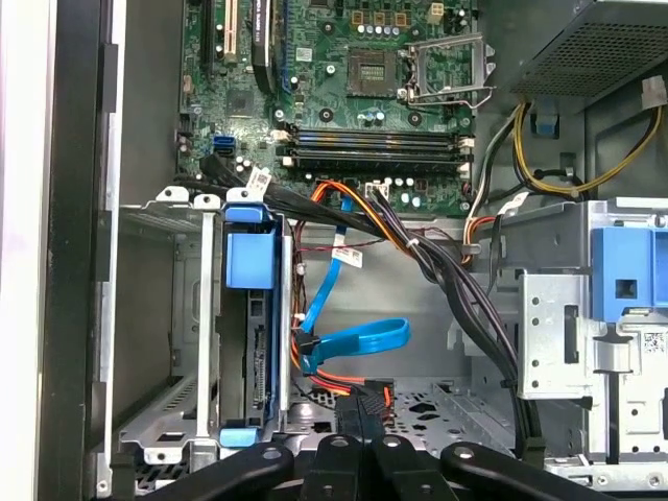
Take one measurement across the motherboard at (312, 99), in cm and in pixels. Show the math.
Physical size ~ 24.1 cm
Edge pixels: (181, 93), (470, 108)
Size in the image = sqrt((470 - 181)**2 + (108 - 93)**2) = 289 px
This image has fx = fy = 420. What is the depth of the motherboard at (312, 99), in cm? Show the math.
Distance from the camera = focal length * physical size / size in the image = 420 * 24.1 / 289 = 35.0 cm
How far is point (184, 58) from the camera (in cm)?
33.7
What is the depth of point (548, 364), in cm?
20.0
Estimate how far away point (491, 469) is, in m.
0.103
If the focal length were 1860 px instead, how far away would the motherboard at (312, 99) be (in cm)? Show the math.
Distance from the camera = focal length * physical size / size in the image = 1860 * 24.1 / 289 = 155.1 cm
